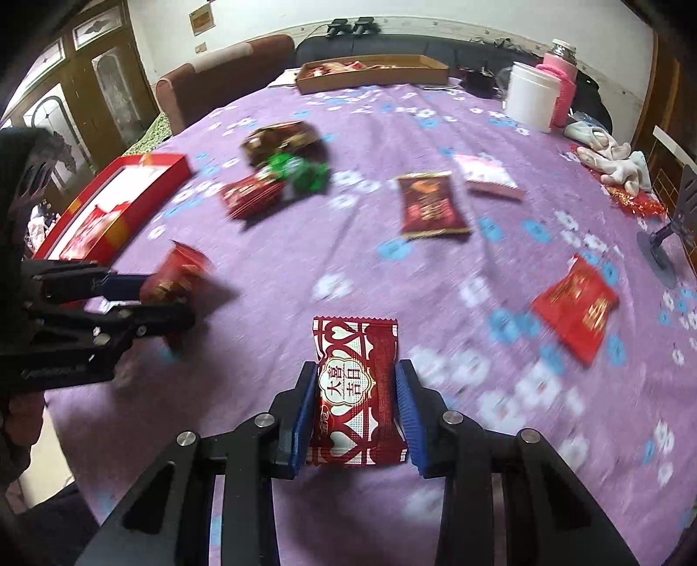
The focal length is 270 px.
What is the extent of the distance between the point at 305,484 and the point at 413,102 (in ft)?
1.468

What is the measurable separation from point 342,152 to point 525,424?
271 millimetres

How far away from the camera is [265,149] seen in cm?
22.1

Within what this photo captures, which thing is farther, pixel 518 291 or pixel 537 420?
pixel 518 291

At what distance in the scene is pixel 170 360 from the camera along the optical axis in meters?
0.136

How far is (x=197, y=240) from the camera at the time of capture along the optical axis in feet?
0.628

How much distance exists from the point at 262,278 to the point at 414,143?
20.5cm

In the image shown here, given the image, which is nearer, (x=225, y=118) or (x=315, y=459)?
(x=315, y=459)

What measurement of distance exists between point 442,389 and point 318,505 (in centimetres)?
8.1

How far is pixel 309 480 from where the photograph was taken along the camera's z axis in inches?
3.99

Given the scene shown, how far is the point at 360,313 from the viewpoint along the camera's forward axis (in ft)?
0.479

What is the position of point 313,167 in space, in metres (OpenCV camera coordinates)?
(-0.035, -0.109, 0.201)

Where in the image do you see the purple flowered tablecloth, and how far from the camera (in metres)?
(348, 261), 0.167 metres

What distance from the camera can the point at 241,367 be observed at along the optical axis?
0.437 feet

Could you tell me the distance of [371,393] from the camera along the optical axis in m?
0.105

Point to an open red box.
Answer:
[109, 204]

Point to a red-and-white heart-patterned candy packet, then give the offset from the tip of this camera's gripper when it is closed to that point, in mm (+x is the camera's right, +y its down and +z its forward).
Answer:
(355, 391), offset (-1, 1, -24)

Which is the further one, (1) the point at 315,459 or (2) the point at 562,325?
(2) the point at 562,325

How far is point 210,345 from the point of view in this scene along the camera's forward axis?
0.462ft

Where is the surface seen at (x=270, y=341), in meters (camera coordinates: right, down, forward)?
(-0.047, 0.023, 0.141)
